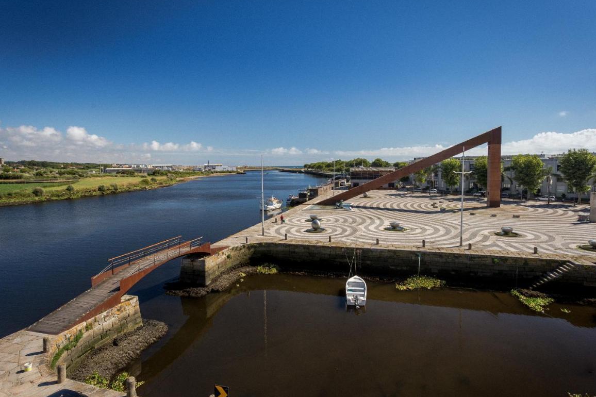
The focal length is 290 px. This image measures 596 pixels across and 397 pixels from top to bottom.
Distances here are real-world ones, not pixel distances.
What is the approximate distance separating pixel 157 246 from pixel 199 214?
2605cm

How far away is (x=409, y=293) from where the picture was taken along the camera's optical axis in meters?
24.7

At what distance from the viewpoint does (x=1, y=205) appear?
75320 mm

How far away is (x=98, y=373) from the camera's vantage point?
14828 mm

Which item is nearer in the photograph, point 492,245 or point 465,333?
point 465,333

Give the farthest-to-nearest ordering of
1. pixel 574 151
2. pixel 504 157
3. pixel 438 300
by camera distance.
1. pixel 504 157
2. pixel 574 151
3. pixel 438 300

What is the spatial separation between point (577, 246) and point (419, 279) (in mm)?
16015

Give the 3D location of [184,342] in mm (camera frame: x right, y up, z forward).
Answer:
(-7135, -9118, 18678)

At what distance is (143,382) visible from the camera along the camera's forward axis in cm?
1513

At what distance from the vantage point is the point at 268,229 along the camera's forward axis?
3759 centimetres

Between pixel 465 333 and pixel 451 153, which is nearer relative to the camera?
pixel 465 333

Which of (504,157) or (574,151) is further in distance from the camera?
(504,157)

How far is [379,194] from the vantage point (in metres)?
77.4

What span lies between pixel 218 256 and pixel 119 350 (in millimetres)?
11481

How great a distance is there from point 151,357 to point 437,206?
51252 mm

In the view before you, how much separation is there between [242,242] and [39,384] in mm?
20745

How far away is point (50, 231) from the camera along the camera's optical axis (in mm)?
47578

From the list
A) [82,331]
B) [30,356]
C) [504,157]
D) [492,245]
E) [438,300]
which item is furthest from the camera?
[504,157]

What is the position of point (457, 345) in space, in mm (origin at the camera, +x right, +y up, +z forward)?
(9631, -8881, 17311)

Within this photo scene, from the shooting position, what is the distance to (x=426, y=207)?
5410 cm

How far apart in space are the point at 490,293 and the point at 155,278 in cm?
3045

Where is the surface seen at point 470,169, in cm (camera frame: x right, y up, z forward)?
(4733, 785, 7825)

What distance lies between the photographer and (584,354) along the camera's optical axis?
1612 centimetres
